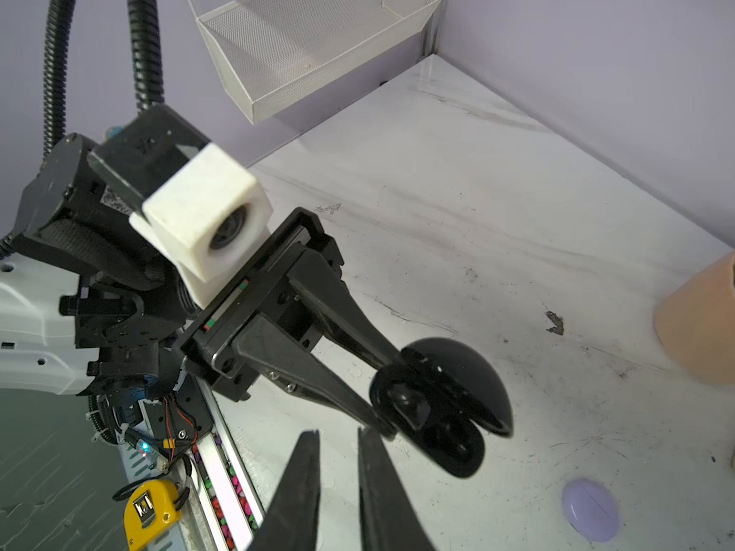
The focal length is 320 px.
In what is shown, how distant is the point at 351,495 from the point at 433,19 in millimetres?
835

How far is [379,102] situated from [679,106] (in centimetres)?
45.9

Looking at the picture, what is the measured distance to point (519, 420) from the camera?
0.41m

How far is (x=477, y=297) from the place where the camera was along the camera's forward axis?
479 mm

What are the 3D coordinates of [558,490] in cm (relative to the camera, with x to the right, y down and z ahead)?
(20.9, 22.4, 38.7)

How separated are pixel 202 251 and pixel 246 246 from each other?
26mm

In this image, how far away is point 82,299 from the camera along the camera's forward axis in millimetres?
191

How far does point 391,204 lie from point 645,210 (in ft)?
1.27

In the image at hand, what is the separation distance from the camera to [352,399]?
13.8 cm

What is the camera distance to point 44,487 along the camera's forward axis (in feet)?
1.23

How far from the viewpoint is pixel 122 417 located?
0.41 metres

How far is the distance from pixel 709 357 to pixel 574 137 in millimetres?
391

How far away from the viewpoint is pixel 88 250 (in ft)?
0.49

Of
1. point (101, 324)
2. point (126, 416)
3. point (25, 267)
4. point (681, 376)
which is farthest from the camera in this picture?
point (681, 376)

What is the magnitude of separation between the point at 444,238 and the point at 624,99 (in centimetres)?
34.1

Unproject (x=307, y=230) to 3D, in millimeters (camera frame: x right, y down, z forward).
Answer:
(-37, -25, 185)

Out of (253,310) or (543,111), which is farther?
(543,111)

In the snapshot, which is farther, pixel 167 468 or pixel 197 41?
pixel 197 41

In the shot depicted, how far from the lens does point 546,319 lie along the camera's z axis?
18.36 inches

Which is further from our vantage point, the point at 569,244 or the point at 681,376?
the point at 569,244

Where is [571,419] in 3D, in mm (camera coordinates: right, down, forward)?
(242, 161, 417)

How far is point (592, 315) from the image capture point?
1.538 feet

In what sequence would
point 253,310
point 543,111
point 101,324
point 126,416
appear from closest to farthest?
1. point 253,310
2. point 101,324
3. point 126,416
4. point 543,111
